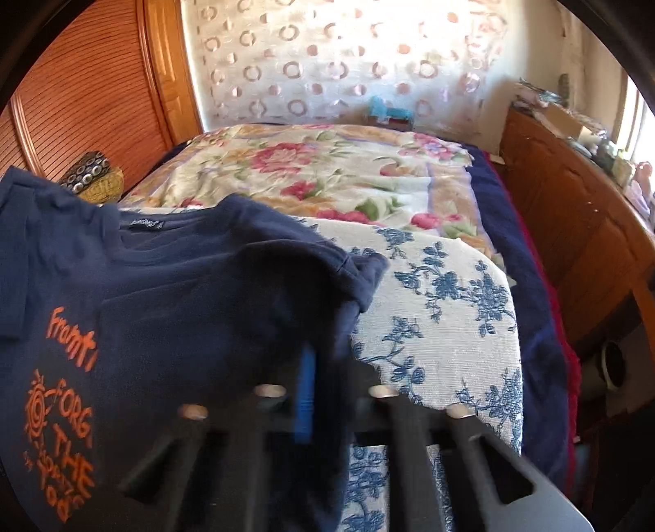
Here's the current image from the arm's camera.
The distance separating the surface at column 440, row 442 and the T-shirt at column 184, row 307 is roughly 0.158 metres.
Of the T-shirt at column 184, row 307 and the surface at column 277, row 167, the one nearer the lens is the T-shirt at column 184, row 307.
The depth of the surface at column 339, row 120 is 1.547 metres.
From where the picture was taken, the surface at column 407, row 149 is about 0.885 metres away.
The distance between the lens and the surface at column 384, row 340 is 0.143 metres.
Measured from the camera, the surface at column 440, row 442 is 0.061 metres away.
